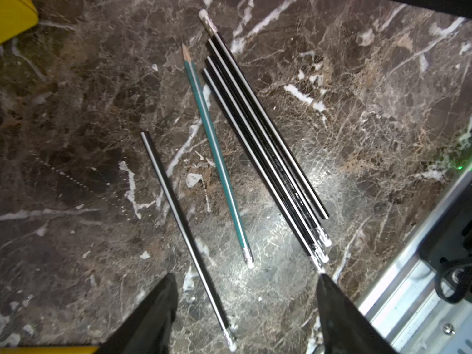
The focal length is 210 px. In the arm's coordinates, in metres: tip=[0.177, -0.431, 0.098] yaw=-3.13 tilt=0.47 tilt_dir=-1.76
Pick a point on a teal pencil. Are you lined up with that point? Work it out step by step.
Teal pencil: at (191, 69)
Where the gripper would land: (236, 229)
Gap right in the image: about -0.036 m
Gap up in the image: about 0.121 m
Image right, in the arm's axes = (cos(yaw), sin(yaw)) = (cos(-3.13), sin(-3.13)) = (-1.000, -0.012)
Image up, in the arm's axes = (-sin(yaw), cos(yaw)) = (0.012, -1.000)
Move = gap right * image right + gap up * image up = -0.036 * (-1.000, -0.012) + 0.121 * (0.012, -1.000) = (0.037, -0.121) m
New position = tip + move = (0.177, -0.431) + (0.037, -0.121) = (0.214, -0.552) m
Distance to move = sqrt(0.037^2 + (-0.121)^2) = 0.127 m
Lined up (within 0.02 m)? 0.127 >= 0.02, so no
